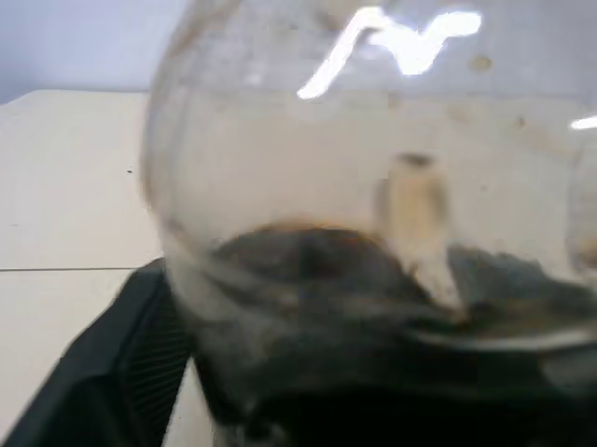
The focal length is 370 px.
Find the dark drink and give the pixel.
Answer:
(316, 269)

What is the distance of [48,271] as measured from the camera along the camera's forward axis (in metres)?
0.188

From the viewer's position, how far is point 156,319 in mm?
68
